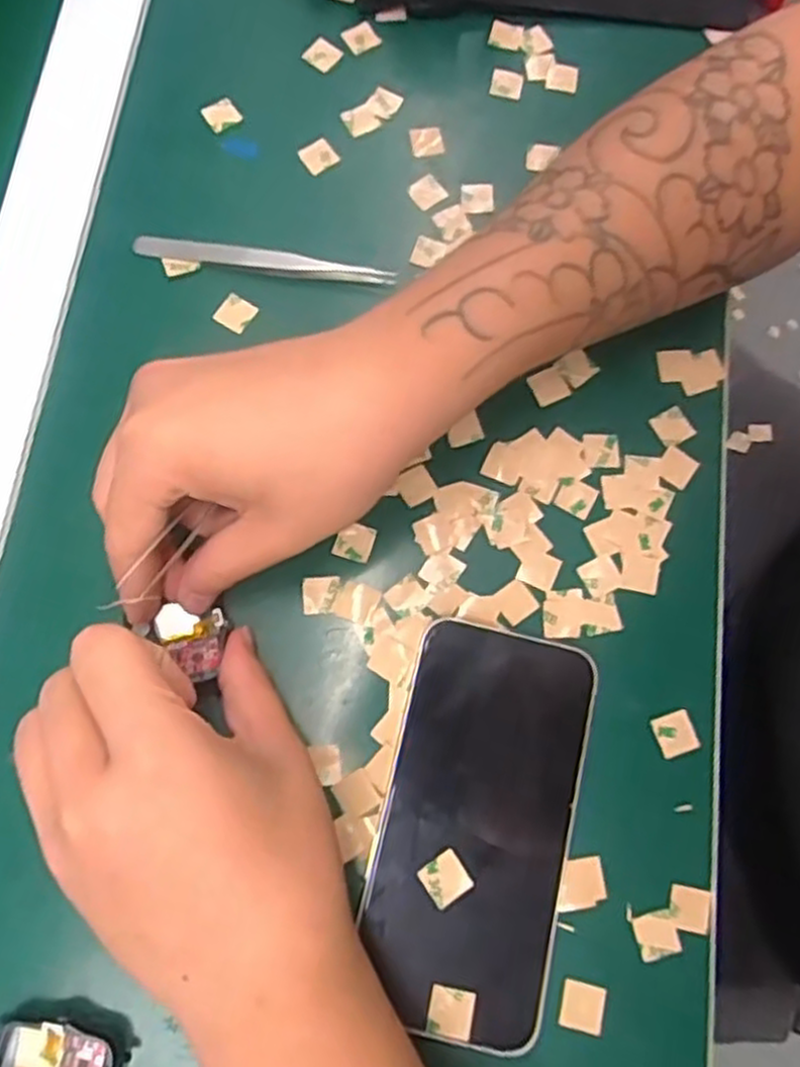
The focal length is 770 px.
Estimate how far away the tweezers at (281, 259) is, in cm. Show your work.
Edge pixels: (132, 245), (398, 277)
True size parallel to the image plane ~ 12.1 cm
Size in pixels = sqrt((398 - 132)**2 + (277 - 245)**2) = 268 px
Depth = focal length * true size / size in pixels = 770 * 12.1 / 268 = 34.8 cm
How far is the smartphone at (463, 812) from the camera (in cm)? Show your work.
Edge pixels: (503, 631), (434, 1039)
True size parallel to the image plane ~ 15.6 cm
Size in pixels = sqrt((503 - 434)**2 + (1039 - 631)**2) = 414 px
Depth = focal length * true size / size in pixels = 770 * 15.6 / 414 = 29.0 cm
